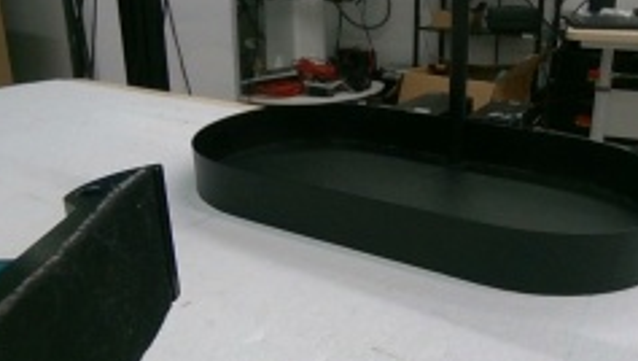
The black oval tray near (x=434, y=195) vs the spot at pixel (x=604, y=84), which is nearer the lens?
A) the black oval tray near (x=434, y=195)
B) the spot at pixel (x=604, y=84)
A
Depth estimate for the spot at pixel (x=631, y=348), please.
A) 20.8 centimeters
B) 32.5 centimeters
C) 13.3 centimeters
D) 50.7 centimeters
A
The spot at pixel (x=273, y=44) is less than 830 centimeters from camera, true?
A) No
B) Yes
B
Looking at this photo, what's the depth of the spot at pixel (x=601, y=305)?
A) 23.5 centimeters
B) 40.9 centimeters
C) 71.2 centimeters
A
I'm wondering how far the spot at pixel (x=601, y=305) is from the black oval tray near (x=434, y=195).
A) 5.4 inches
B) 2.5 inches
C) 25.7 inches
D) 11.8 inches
A
